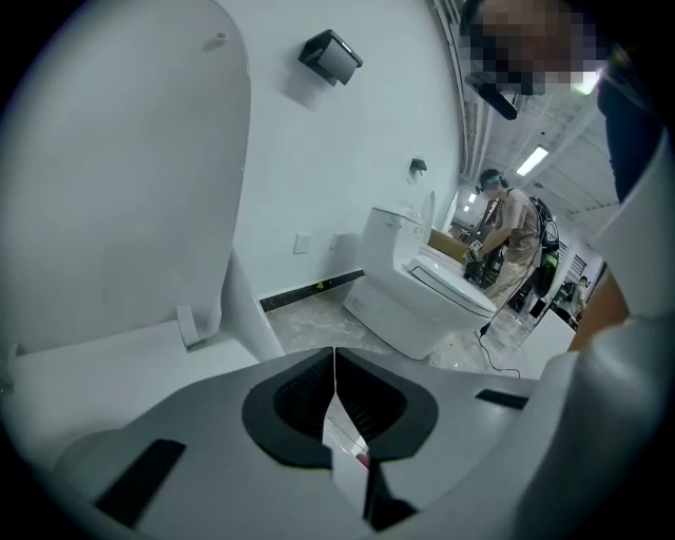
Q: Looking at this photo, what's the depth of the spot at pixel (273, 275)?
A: roughly 67 centimetres
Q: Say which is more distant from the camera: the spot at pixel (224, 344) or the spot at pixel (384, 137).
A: the spot at pixel (384, 137)
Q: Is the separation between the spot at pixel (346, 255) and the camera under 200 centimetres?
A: yes
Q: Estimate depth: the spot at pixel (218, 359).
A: roughly 11 centimetres
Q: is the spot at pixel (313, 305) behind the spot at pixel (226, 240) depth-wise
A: yes
